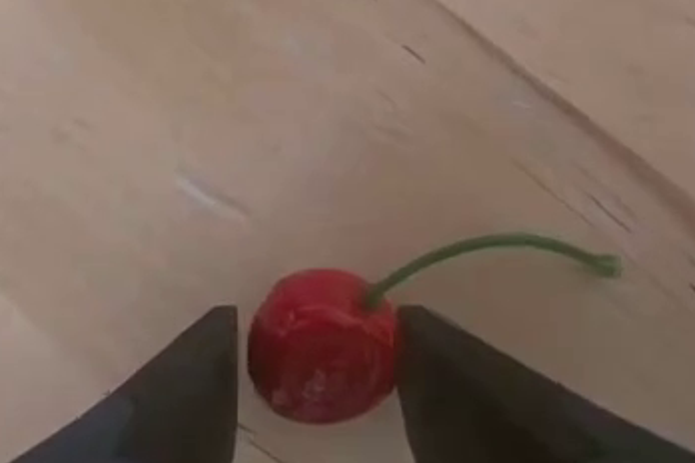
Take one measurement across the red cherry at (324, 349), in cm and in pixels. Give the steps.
Actual size ≈ 2.4 cm
Endpoints: (324, 270), (324, 422)
Apparent size = 422 − 270 = 152 px
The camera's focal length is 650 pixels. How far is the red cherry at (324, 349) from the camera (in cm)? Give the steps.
Depth = focal length × actual size ÷ apparent size = 650 × 2.4 ÷ 152 = 10.3 cm
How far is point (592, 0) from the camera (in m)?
0.102
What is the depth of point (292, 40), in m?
0.112
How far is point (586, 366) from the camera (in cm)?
10.3
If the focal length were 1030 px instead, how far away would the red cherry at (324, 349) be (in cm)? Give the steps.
Depth = focal length × actual size ÷ apparent size = 1030 × 2.4 ÷ 152 = 16.3 cm
